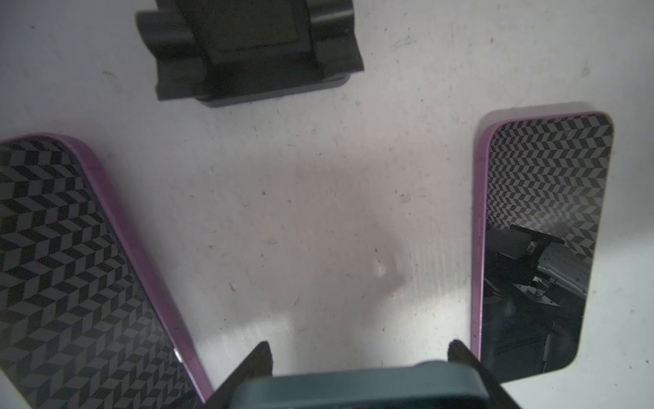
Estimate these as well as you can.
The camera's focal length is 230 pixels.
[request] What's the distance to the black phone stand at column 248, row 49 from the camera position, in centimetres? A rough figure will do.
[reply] 8
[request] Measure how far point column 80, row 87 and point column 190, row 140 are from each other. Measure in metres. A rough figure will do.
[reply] 0.04
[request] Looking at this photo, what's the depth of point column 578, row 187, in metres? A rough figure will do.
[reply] 0.13
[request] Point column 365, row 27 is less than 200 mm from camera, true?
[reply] Yep
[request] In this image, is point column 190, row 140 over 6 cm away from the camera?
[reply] Yep
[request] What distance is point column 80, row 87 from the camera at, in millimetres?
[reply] 94
